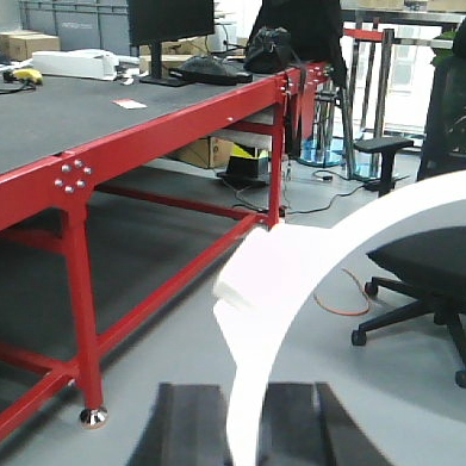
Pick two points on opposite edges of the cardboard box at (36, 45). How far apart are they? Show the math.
True span ≈ 20.6 cm
Opposite edges: (8, 48), (59, 44)
Apparent span = √((59 - 8)² + (48 - 44)²) = 51 px
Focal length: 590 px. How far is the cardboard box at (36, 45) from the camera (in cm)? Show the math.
Distance = focal length × true span / apparent span = 590 × 20.6 / 51 = 238.3 cm
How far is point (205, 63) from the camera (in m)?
2.206
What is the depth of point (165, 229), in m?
2.867
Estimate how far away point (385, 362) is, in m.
1.919
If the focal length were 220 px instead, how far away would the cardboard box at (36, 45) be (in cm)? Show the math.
Distance = focal length × true span / apparent span = 220 × 20.6 / 51 = 88.9 cm
